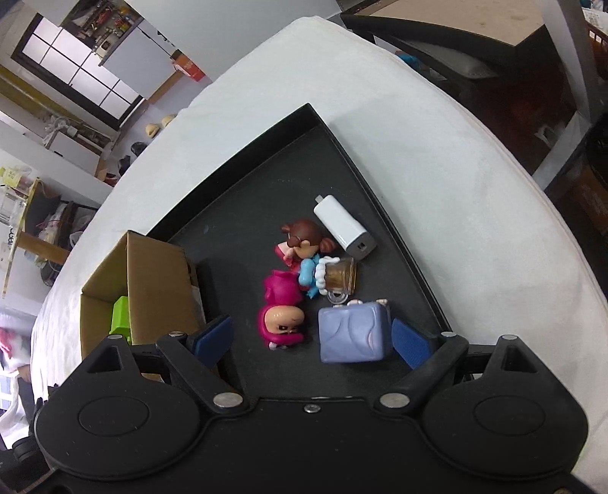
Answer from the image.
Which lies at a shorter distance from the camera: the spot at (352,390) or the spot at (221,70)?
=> spot at (352,390)
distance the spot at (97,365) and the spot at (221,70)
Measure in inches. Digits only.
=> 61.9
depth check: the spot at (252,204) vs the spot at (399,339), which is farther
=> spot at (252,204)
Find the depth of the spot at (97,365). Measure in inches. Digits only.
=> 2.5
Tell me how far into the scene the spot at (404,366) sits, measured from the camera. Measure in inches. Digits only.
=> 7.1
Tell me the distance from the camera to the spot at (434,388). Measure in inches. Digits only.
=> 2.4
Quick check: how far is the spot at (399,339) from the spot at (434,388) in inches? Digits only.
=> 2.1
